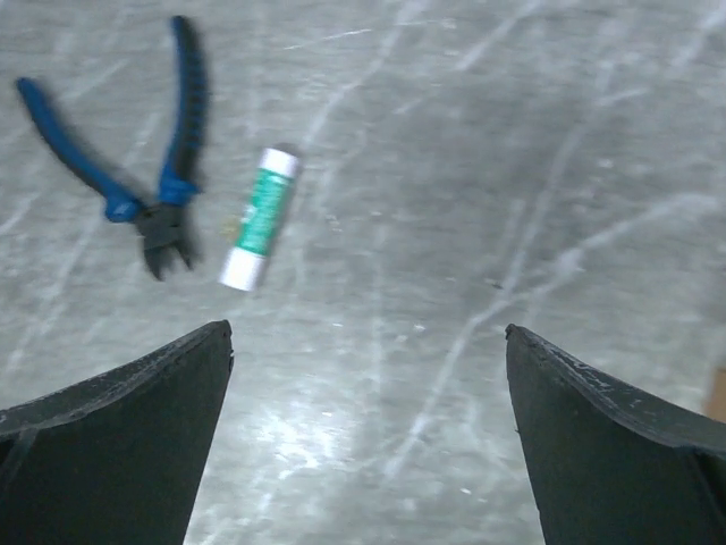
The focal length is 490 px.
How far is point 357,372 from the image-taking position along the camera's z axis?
0.966 feet

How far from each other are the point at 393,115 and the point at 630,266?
165mm

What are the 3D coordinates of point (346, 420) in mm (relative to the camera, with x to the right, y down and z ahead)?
(-10, 89, 295)

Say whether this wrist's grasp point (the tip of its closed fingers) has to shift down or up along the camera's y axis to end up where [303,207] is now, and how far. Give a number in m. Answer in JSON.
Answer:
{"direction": "up", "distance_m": 0.058}

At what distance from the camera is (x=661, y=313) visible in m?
0.275

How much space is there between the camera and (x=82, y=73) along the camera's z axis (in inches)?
12.28

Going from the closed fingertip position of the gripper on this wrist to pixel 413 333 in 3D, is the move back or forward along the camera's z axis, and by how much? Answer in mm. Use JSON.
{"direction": "forward", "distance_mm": 141}

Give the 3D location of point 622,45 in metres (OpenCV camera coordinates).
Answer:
(0.151, -0.132, 0.276)

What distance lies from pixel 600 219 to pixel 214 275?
0.232 m

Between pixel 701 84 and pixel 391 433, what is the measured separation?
273mm

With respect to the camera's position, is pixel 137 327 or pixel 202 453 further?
pixel 137 327

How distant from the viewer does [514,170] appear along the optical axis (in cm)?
28.3

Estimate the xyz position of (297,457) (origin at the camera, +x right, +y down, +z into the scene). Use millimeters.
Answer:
(-39, 112, 299)

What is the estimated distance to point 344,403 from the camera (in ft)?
0.969

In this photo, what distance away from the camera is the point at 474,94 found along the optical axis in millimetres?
286

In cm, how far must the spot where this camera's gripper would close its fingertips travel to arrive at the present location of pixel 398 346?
14.6

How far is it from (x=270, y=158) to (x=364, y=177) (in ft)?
0.182

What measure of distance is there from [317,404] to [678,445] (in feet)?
0.831

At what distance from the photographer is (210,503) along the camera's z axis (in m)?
0.305

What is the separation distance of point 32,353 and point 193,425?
0.847 feet

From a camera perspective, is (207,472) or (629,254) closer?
(629,254)

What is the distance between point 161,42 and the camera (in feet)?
1.005

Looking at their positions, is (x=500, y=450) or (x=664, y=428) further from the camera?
(x=500, y=450)

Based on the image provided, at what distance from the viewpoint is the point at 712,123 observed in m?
0.271

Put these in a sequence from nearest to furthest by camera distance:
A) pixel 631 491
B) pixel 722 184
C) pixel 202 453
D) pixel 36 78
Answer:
1. pixel 631 491
2. pixel 202 453
3. pixel 722 184
4. pixel 36 78

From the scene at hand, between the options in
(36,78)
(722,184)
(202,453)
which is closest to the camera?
(202,453)

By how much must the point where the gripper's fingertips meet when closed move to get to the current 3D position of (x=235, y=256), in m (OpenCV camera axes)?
(-0.074, -0.028, 0.133)
